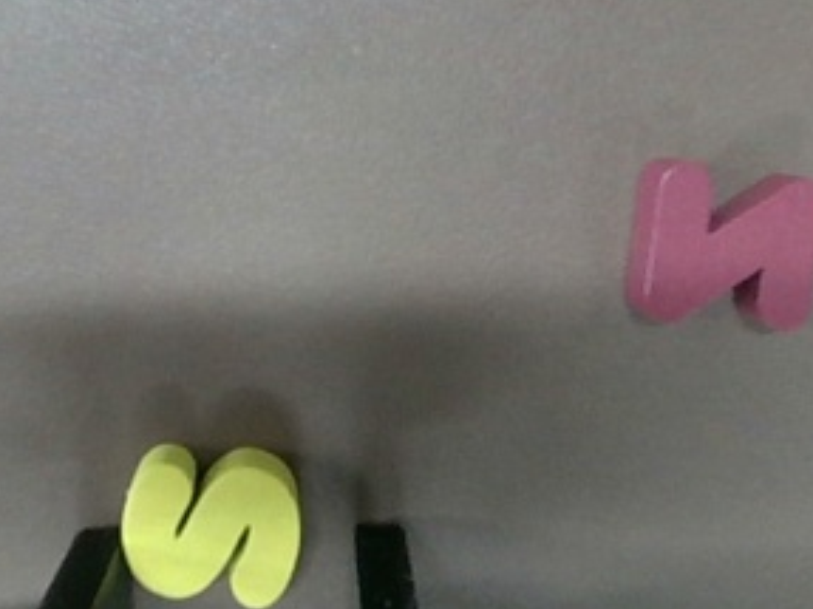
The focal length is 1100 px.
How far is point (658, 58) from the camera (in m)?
0.16
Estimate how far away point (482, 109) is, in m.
0.16
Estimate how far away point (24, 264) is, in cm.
15.3
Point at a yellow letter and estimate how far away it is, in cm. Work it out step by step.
Pixel: (177, 550)
Opposite edges: (122, 523), (298, 529)
Span in pixels = sqrt((298 - 122)^2 + (529 - 523)^2) = 176 px
Physical span ≈ 2.4 cm
Distance = focal length * physical span / span in pixels = 1100 * 2.4 / 176 = 15.0 cm
